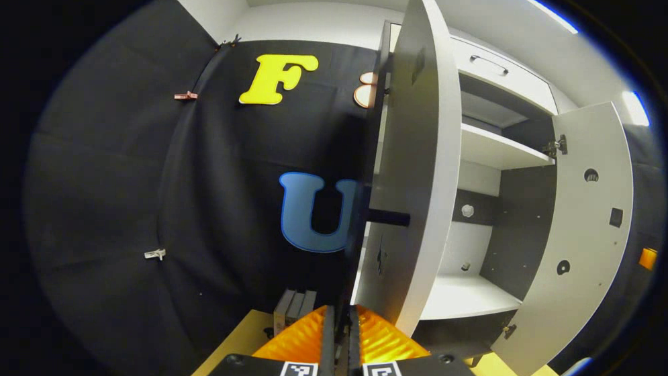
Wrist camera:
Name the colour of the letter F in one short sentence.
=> The letter F is yellow.
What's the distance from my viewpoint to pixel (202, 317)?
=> 18.0 cm
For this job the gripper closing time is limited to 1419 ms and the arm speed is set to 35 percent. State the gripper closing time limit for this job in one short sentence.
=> The gripper closing time limit is 1419 ms.
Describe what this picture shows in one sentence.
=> A wide-angle view shows a pale cabinet with open doors and empty shelves beside a dark backdrop with large colourful letters, with orange gripper fingers at the bottom edge.
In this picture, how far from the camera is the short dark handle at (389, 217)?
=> 9.1 cm
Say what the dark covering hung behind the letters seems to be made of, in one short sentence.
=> It seems to be made of fabric.
